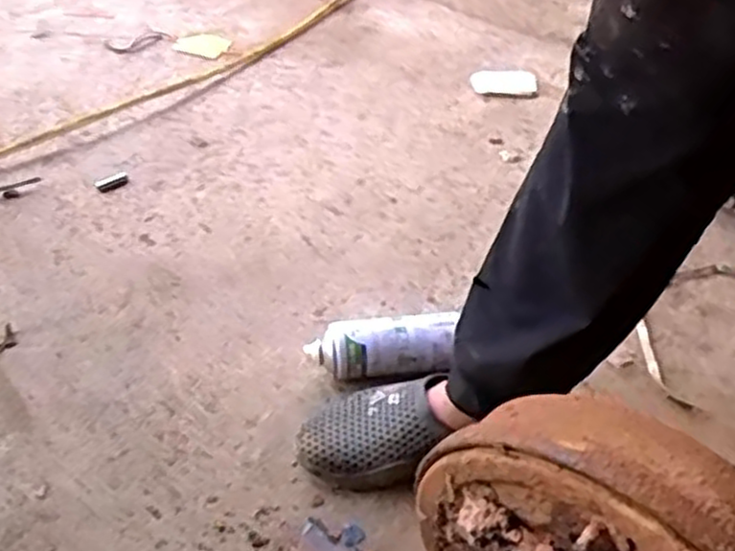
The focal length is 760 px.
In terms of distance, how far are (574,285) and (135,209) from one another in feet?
2.290

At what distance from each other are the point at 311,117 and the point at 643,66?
86.6 cm

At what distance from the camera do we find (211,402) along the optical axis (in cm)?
85.2

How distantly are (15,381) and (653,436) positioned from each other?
27.30 inches

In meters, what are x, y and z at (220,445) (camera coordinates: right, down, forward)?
(-0.158, 0.182, 0.813)

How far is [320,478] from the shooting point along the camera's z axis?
77.5 centimetres

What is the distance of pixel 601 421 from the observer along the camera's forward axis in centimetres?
49.6

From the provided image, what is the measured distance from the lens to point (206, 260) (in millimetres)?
1024

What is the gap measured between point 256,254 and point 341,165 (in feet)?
0.784

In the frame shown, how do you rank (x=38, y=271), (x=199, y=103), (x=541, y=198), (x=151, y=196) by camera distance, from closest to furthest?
(x=541, y=198), (x=38, y=271), (x=151, y=196), (x=199, y=103)

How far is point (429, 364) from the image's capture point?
2.852 ft

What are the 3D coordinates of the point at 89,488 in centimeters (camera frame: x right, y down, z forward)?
(-28.5, 21.8, 77.0)

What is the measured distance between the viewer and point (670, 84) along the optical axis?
1.633ft

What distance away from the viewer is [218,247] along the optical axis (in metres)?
1.044

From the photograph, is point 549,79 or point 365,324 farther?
point 549,79

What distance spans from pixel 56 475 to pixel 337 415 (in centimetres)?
29.9

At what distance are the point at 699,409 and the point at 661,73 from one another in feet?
1.654

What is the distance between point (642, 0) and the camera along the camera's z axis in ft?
1.548

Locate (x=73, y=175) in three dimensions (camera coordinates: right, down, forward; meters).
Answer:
(-0.446, -0.151, 1.138)

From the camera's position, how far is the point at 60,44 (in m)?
1.454

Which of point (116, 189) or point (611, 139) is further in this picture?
point (116, 189)

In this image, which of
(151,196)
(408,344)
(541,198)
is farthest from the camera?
(151,196)

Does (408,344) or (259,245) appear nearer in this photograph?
(408,344)
